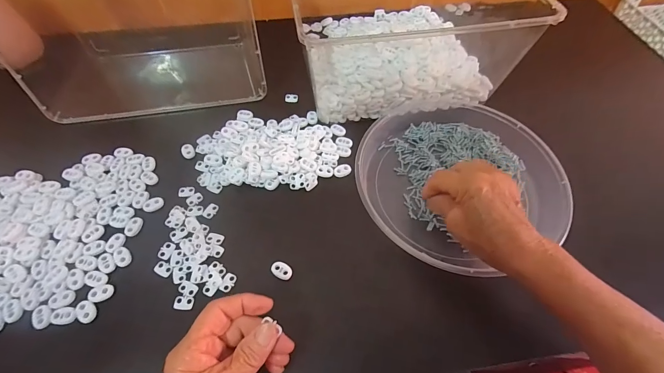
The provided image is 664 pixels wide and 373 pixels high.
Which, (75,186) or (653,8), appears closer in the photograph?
(75,186)

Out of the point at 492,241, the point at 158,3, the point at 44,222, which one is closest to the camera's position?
the point at 492,241

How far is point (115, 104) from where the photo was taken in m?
0.53

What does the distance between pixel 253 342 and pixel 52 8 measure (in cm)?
60.8

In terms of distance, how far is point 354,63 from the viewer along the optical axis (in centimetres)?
44.1

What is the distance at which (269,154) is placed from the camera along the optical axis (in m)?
0.40

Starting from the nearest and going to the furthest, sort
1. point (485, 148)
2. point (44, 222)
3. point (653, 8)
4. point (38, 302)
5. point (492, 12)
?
point (38, 302)
point (44, 222)
point (485, 148)
point (492, 12)
point (653, 8)

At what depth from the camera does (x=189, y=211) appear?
0.37 metres

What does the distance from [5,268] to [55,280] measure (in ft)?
0.18

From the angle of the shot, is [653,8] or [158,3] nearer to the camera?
[158,3]

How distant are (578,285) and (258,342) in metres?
0.25

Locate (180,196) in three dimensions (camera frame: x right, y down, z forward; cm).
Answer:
(-18.2, 1.2, 38.2)

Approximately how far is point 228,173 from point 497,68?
402mm

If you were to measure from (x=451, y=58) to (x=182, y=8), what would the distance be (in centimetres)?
46.1

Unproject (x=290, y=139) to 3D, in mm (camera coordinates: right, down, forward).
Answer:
(-54, -62, 418)

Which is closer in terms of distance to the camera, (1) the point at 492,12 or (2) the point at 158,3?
(2) the point at 158,3

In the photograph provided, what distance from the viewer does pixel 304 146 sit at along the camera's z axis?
414mm

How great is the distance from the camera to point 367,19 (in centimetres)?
57.8

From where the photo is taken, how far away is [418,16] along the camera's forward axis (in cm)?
57.9

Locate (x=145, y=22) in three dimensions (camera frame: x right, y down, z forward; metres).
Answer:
(-0.329, -0.290, 0.563)

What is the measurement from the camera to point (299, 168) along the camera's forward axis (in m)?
0.40

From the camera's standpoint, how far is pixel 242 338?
0.26 metres

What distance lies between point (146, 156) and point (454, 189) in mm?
374
